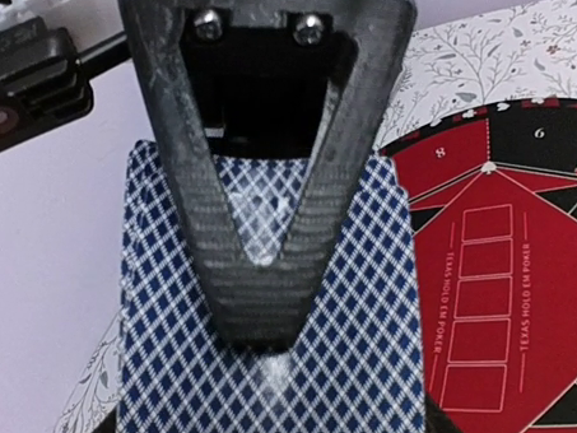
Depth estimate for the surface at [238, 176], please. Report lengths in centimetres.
8.9 cm.
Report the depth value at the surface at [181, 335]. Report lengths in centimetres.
7.6 cm.
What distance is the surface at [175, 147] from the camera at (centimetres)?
8.0 cm.
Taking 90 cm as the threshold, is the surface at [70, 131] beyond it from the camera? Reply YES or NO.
NO.
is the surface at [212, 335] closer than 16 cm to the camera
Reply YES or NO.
YES.
